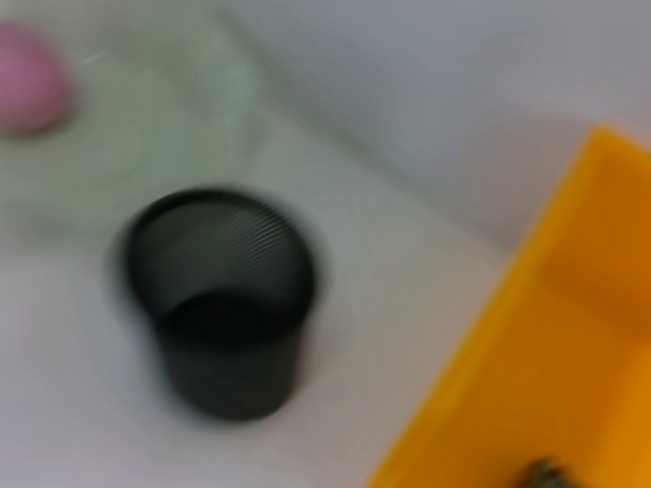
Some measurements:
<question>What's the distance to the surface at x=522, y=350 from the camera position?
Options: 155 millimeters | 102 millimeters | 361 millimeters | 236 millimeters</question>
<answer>361 millimeters</answer>
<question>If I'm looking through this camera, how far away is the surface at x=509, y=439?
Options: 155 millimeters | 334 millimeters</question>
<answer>334 millimeters</answer>
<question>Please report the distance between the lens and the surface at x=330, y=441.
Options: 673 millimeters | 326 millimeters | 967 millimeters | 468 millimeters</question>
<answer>326 millimeters</answer>
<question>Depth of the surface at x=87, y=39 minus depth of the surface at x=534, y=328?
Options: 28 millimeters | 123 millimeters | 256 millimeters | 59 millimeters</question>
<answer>59 millimeters</answer>
